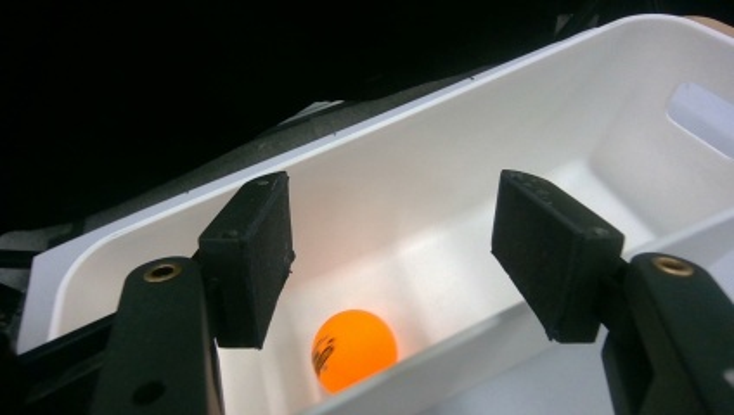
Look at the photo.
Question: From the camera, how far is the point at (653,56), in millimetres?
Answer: 178

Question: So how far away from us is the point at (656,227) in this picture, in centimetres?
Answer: 20.6

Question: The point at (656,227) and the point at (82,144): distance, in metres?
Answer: 1.326

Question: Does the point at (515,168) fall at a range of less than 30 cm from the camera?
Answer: yep

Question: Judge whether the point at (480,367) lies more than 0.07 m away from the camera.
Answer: yep

